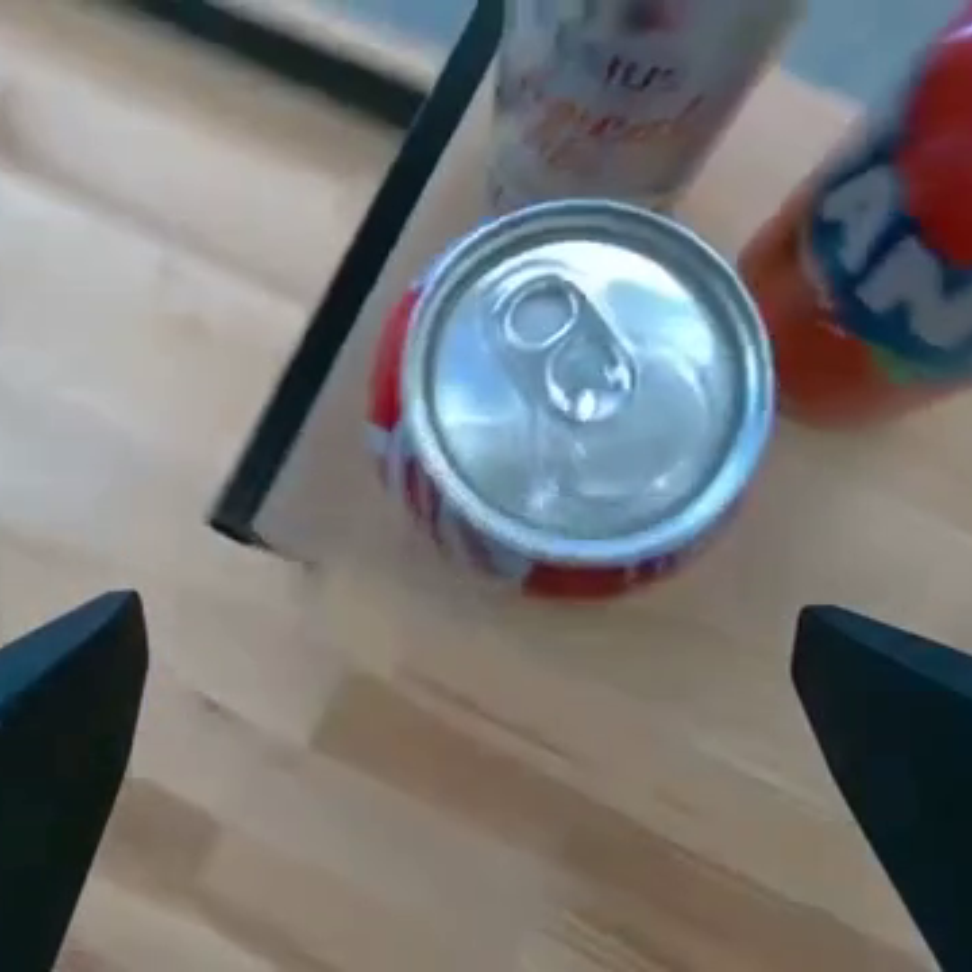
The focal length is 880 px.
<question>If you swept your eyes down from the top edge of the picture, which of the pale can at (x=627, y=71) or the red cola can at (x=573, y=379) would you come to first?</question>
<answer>the pale can</answer>
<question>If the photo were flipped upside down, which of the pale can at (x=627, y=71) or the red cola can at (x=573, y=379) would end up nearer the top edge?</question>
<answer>the red cola can</answer>
